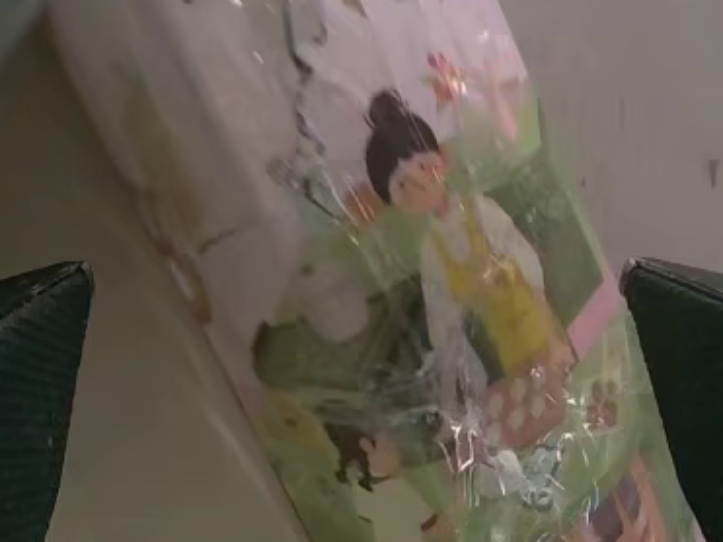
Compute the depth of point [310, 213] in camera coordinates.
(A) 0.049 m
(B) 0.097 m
B
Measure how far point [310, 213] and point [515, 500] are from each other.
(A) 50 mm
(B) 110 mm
A
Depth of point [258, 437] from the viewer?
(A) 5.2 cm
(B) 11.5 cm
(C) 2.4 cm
B
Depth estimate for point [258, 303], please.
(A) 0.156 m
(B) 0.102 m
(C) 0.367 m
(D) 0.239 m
B
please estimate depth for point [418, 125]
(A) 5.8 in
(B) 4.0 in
B
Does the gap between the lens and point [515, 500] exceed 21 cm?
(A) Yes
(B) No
B
